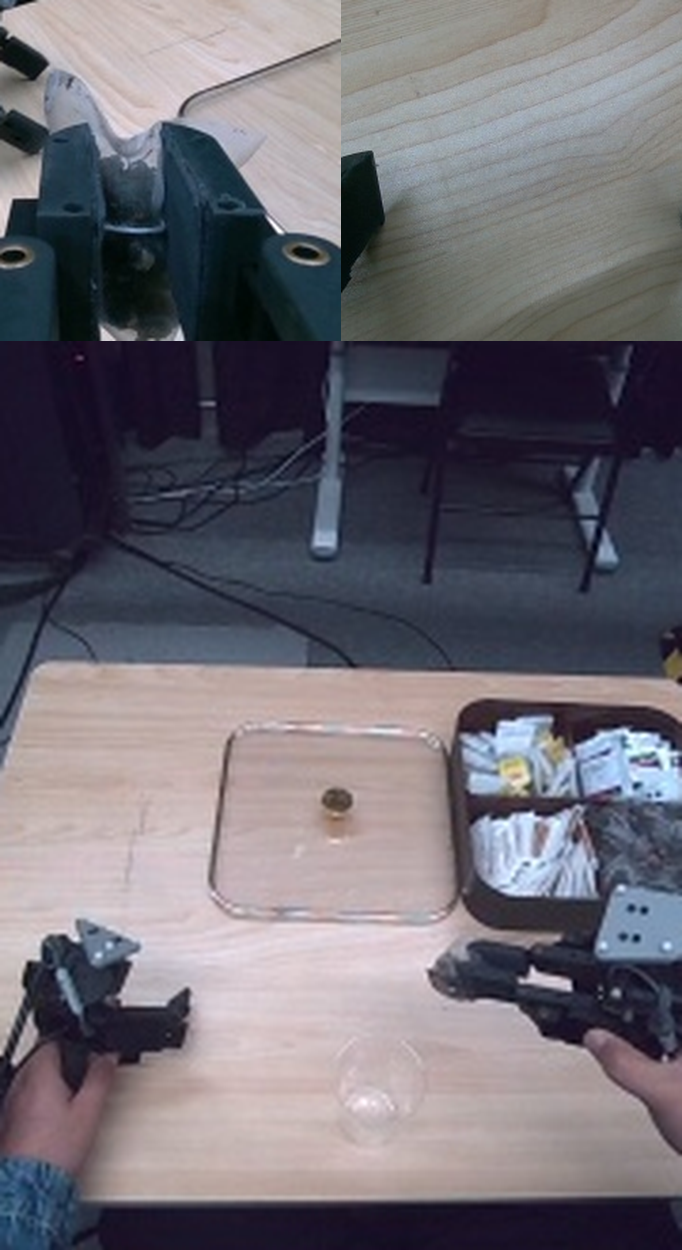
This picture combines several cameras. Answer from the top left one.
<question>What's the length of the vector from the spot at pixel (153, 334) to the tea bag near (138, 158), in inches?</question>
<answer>approximately 1.4in</answer>
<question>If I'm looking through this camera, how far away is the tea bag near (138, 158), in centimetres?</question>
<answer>approximately 11.5cm</answer>
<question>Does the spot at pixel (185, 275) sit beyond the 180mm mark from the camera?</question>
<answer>nope</answer>
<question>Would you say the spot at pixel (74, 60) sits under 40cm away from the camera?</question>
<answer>nope</answer>
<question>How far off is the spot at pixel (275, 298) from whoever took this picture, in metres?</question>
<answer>approximately 0.069m</answer>
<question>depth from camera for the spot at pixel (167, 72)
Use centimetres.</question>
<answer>approximately 46.1cm</answer>
